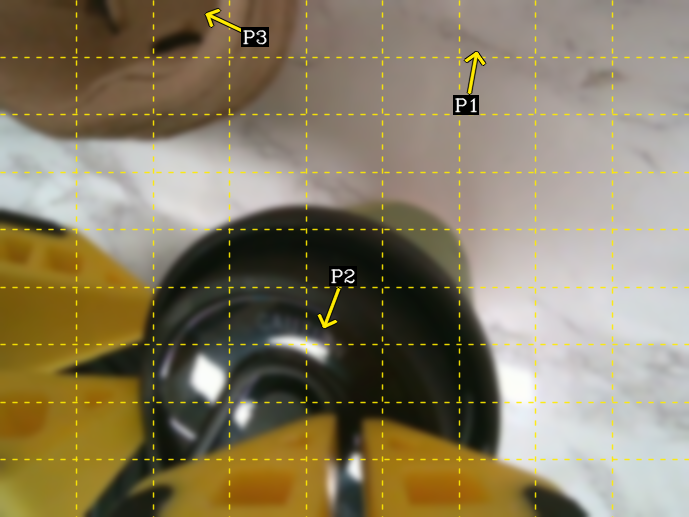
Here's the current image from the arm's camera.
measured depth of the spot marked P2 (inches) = 4
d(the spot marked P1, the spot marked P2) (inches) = 5
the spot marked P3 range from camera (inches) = 7
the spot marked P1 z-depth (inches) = 7
